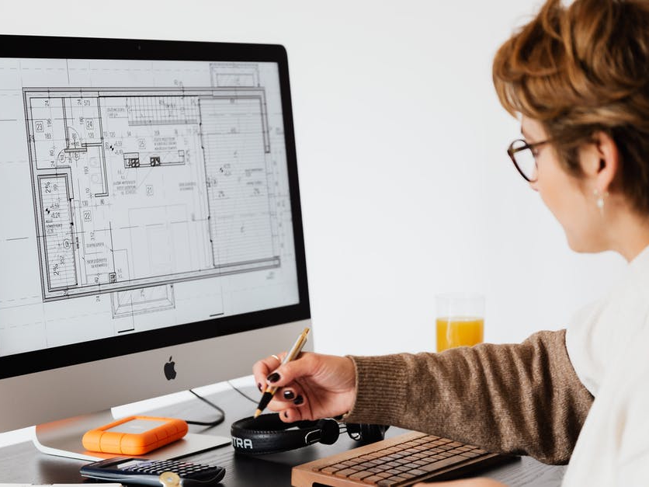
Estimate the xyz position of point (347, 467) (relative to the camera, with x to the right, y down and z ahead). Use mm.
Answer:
(28, 272, 1114)

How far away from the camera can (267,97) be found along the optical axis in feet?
4.90

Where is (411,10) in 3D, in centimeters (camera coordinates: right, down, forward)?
(27, -72, 284)

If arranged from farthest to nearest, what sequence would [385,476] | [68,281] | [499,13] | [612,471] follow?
[499,13] → [68,281] → [385,476] → [612,471]

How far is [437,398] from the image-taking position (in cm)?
117

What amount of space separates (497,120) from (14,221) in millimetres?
1809

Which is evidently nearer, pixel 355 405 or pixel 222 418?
pixel 355 405

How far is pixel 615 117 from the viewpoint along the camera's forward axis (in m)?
0.87

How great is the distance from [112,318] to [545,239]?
1.64 m

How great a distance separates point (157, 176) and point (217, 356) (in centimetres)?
29

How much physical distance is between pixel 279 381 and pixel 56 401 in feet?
1.10

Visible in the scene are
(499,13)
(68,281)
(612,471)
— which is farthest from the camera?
(499,13)

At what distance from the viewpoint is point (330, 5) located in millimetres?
2869

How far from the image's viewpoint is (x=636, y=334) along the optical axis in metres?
0.88

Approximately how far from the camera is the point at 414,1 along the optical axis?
283cm

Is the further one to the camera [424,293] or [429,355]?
[424,293]

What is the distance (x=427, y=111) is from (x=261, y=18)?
0.59 metres

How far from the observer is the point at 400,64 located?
9.38ft

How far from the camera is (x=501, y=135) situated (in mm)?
2732

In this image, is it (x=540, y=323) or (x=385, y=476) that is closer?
(x=385, y=476)

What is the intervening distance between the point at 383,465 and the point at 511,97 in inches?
18.5

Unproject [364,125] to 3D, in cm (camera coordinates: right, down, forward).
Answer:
(13, -37, 288)

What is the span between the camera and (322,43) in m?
2.88
